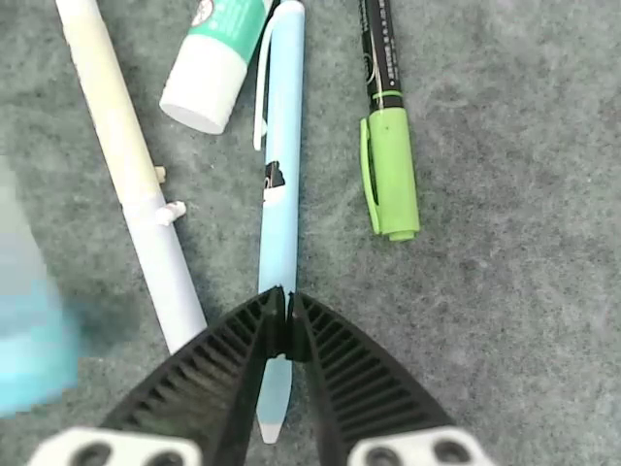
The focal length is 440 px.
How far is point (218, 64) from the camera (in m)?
0.127
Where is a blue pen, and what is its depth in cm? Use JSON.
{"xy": [279, 146], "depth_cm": 13.6}
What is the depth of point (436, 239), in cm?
14.5
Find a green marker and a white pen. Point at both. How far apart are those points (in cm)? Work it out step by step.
Green marker: at (387, 146), depth ~ 13.8 cm
White pen: at (127, 165), depth ~ 12.9 cm
Gap in the image plane ~ 7.8 cm
Depth gap = 13.8 - 12.9 = 0.9 cm
Total distance = sqrt(gap in the image plane**2 + depth gap**2) = sqrt(7.8**2 + 0.9**2) = 7.9 cm
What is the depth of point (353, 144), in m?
0.145
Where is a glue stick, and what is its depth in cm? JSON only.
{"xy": [218, 68], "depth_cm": 12.7}
